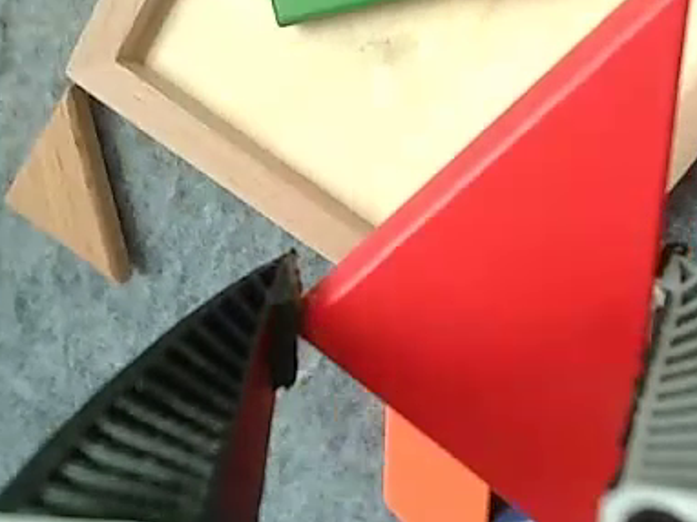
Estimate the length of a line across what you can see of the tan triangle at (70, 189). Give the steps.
Physical size ≈ 2.4 cm
Edges: (12, 205), (109, 180)
Apparent size = √((109 − 12)² + (205 − 180)²) = 100 px
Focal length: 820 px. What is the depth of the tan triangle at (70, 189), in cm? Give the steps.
Distance = focal length × physical size ÷ apparent size = 820 × 2.4 ÷ 100 = 19.7 cm
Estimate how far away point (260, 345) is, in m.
0.11
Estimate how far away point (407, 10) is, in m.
0.17
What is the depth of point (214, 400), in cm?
9.6
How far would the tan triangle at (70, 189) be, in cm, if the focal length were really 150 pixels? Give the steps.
Distance = focal length × physical size ÷ apparent size = 150 × 2.4 ÷ 100 = 3.6 cm
